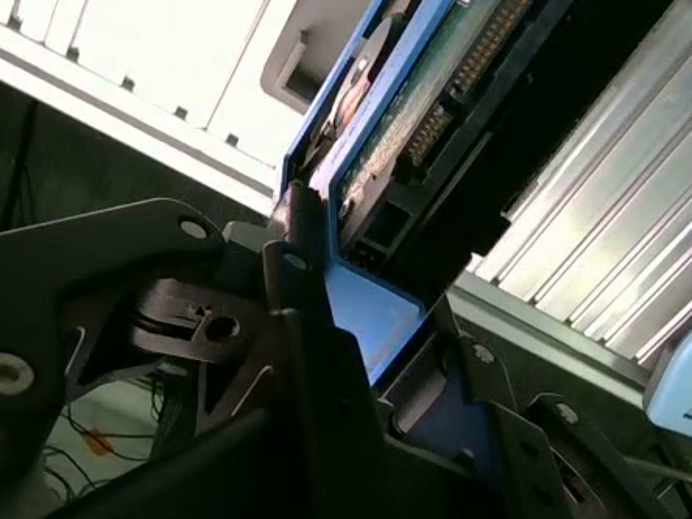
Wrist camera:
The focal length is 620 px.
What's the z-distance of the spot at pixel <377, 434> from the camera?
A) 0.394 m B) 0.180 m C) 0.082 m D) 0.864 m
C
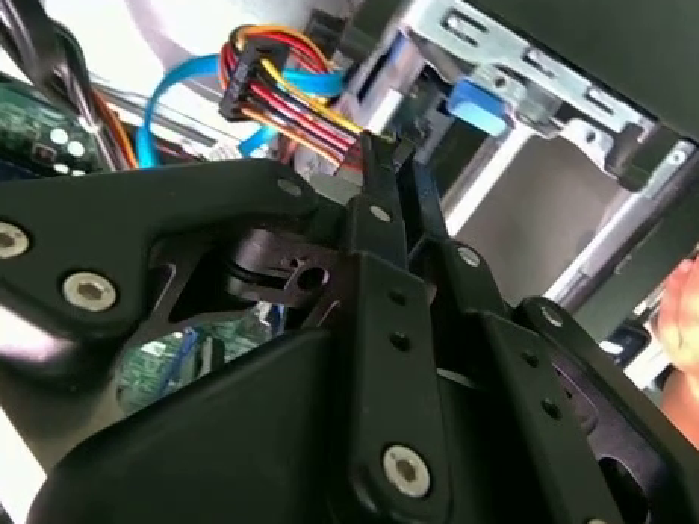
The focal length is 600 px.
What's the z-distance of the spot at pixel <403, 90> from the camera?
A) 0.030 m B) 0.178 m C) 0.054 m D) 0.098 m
B
